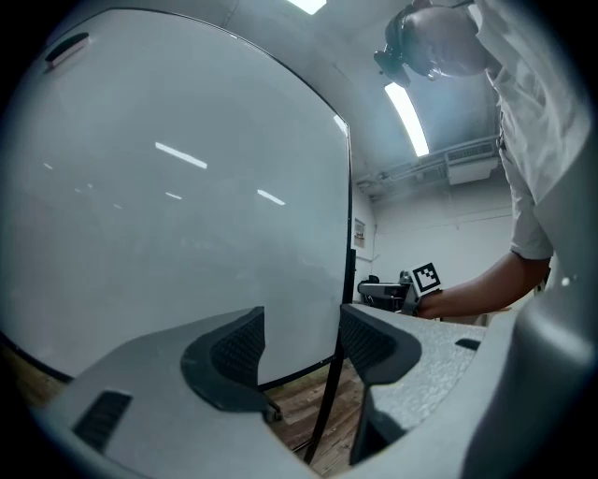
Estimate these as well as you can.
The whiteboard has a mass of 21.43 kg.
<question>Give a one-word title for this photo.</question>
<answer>Whiteboard</answer>
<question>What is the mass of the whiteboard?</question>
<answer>The whiteboard has a mass of 21.43 kg.</answer>
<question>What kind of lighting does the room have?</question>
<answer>Bright overhead strip lights</answer>
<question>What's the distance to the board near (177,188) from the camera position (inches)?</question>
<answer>6.0 inches</answer>
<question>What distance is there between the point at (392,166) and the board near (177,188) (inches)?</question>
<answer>125.7 inches</answer>
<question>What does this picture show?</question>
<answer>A fisheye view past a gripper's two dark-padded jaws shows a large whiteboard on the left and a person in a white top reaching out an arm on the right.</answer>
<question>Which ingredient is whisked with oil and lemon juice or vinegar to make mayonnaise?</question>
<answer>Egg yolk</answer>
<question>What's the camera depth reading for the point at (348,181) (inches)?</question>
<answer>17.9 inches</answer>
